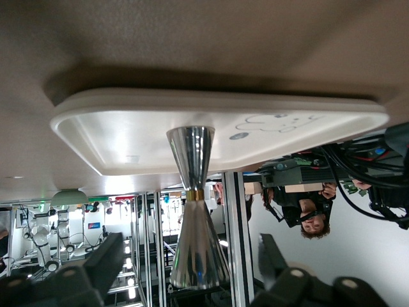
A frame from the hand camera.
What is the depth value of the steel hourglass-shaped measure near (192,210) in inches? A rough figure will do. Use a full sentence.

Relative to the camera, the steel hourglass-shaped measure near (192,210) sits at a depth of 8 in.

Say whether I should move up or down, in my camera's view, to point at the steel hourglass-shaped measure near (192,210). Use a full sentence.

In the wrist camera image, pointing straight at the steel hourglass-shaped measure near (192,210) requires the gripper to move up.

